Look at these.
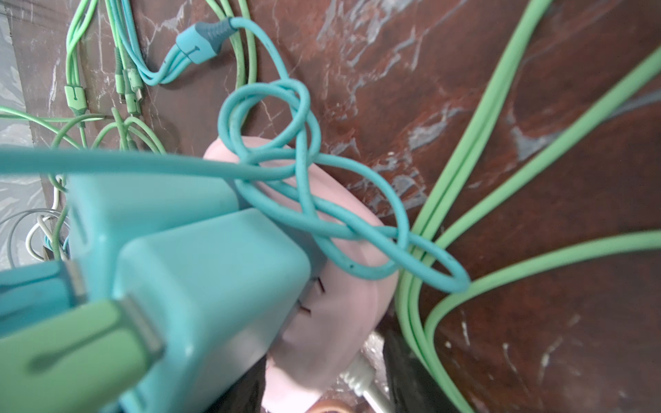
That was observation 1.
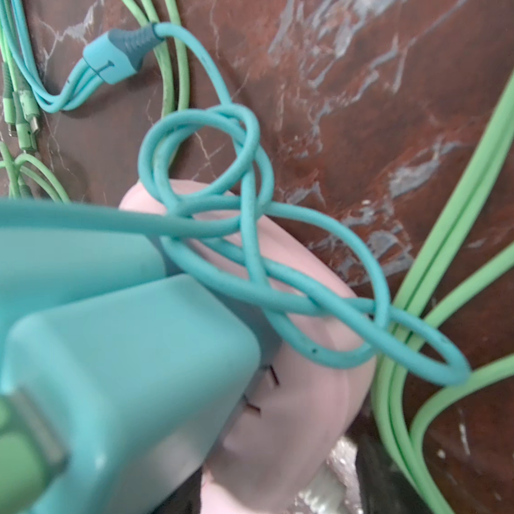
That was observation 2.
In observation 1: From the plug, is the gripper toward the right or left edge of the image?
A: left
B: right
B
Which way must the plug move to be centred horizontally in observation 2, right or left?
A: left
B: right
B
